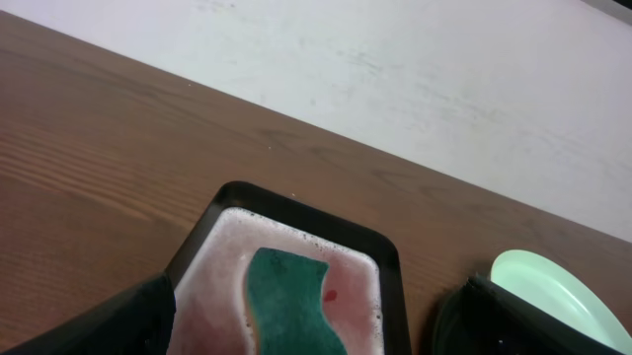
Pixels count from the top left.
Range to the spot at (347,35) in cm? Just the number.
51.0
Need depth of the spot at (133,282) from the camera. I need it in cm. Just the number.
23.9
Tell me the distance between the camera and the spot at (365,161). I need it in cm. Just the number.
56.6
